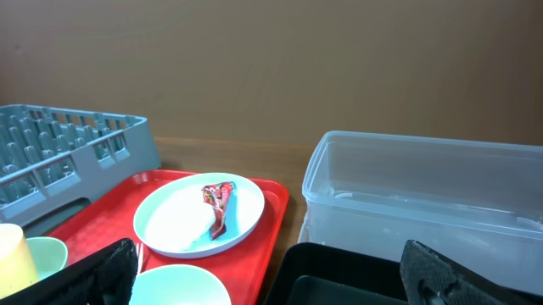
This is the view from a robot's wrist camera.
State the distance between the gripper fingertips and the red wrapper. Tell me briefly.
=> Approximately 361 mm.
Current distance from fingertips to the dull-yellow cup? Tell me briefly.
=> approx 279 mm
